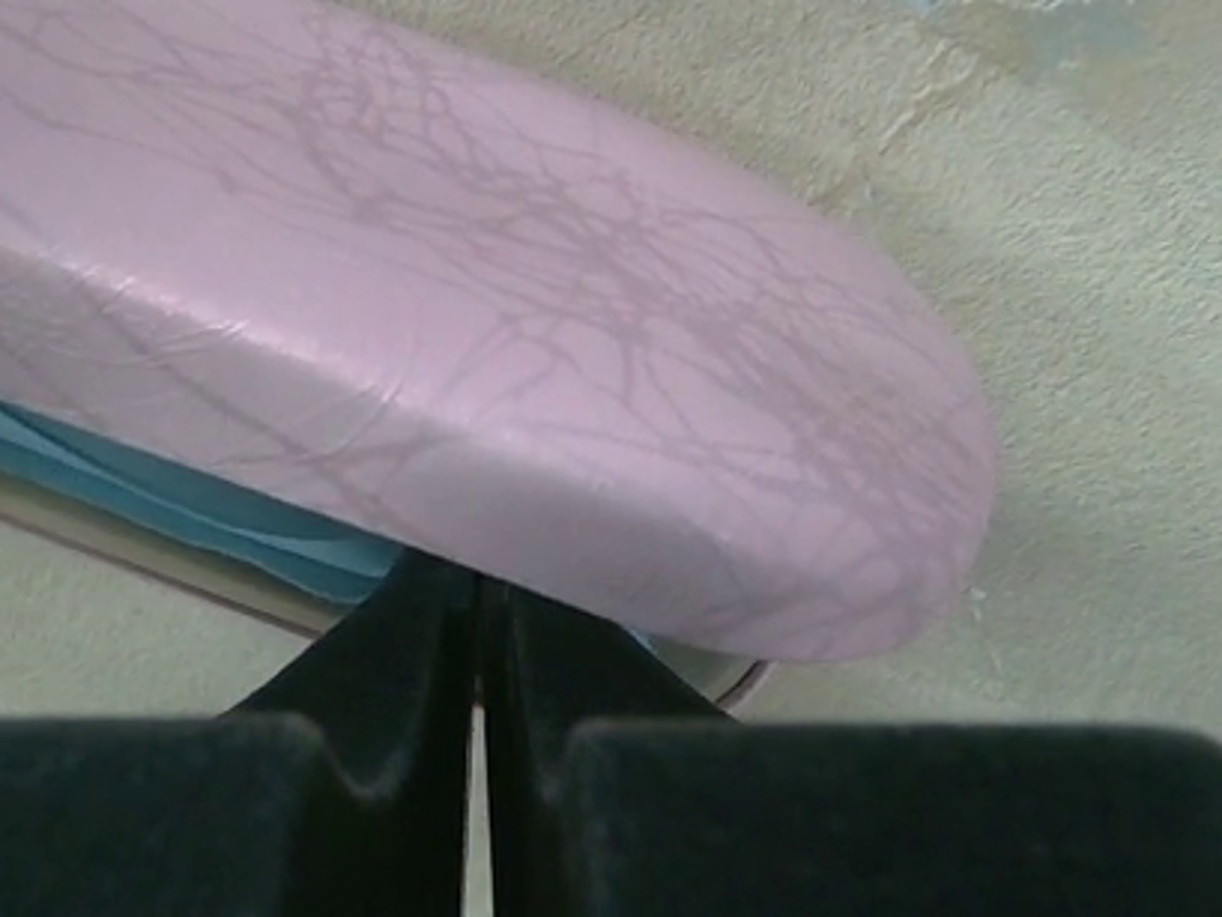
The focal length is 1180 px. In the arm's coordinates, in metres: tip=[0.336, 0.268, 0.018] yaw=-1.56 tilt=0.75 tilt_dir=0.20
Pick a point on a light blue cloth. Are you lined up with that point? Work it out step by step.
Light blue cloth: pixel (327, 557)
Spot straight below the gripper: (488, 503)
Error right in the picture ~ -0.019 m
Error up in the picture ~ -0.006 m
Picture right, in the arm's axes = (cos(yaw), sin(yaw)) = (cos(-1.56), sin(-1.56)) = (0.011, -1.000)
Picture up, in the arm's axes = (-sin(yaw), cos(yaw)) = (1.000, 0.011)
Move = error right * picture right + error up * picture up = -0.019 * (0.011, -1.000) + (-0.006) * (1.000, 0.011) = (-0.006, 0.019) m
Goal = tip + move = (0.336, 0.268) + (-0.006, 0.019) = (0.330, 0.287) m
Length of the move = sqrt((-0.006)**2 + 0.019**2) = 0.01992 m
Lined up (within 0.02 m)? 0.01992 < 0.02, so yes
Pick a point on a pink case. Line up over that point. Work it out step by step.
Pink case: pixel (159, 198)
Spot straight below the gripper: (488, 503)
Error right in the picture ~ -0.008 m
Error up in the picture ~ 0.039 m
Picture right, in the arm's axes = (cos(yaw), sin(yaw)) = (cos(-1.56), sin(-1.56)) = (0.011, -1.000)
Picture up, in the arm's axes = (-sin(yaw), cos(yaw)) = (1.000, 0.011)
Move = error right * picture right + error up * picture up = -0.008 * (0.011, -1.000) + 0.039 * (1.000, 0.011) = (0.039, 0.008) m
Goal = tip + move = (0.336, 0.268) + (0.039, 0.008) = (0.375, 0.276) m
Length of the move = sqrt(0.039**2 + 0.008**2) = 0.040 m
Lined up before moving (within 0.02 m)? 0.040 >= 0.02, so no
